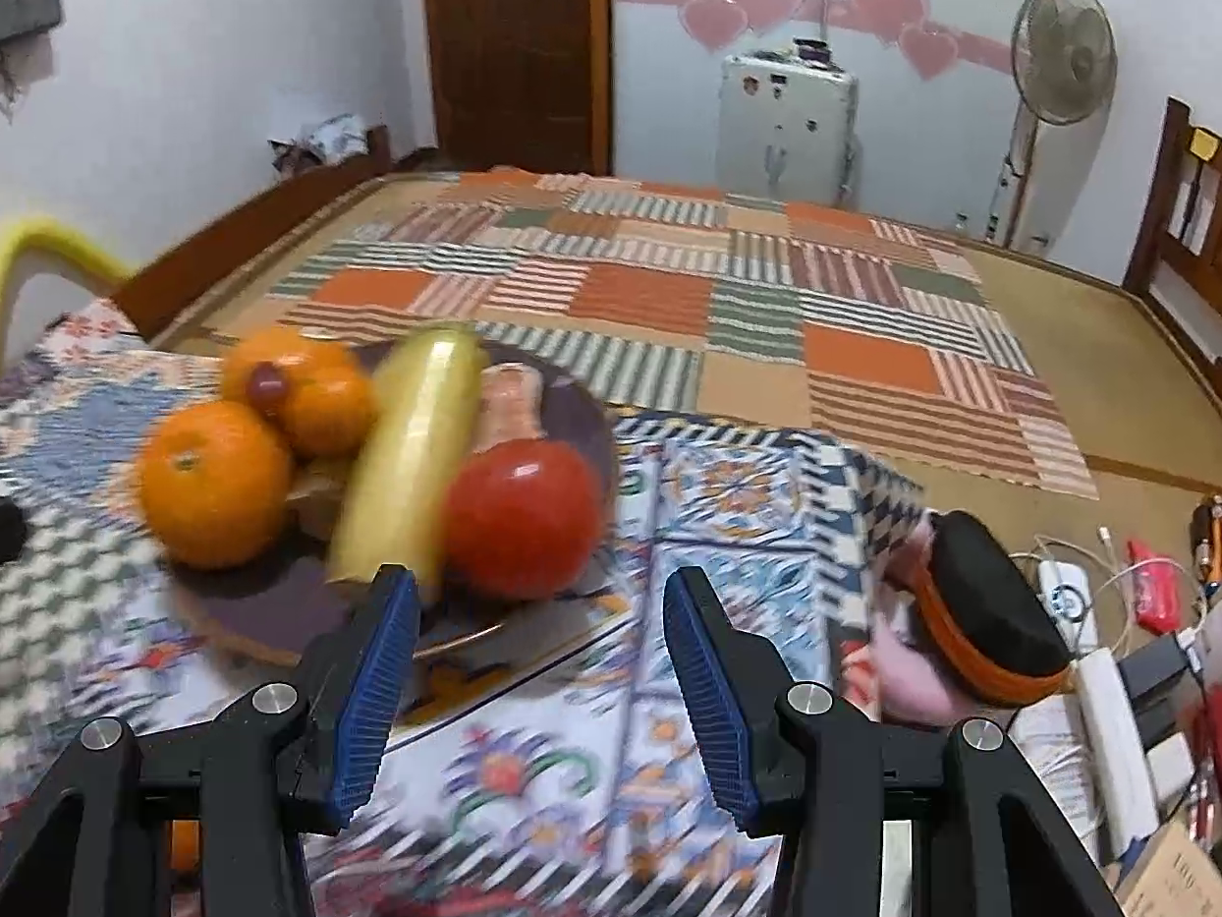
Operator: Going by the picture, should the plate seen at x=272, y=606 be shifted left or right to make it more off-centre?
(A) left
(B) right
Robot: A
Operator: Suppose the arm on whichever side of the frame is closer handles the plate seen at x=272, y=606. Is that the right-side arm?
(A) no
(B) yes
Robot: A
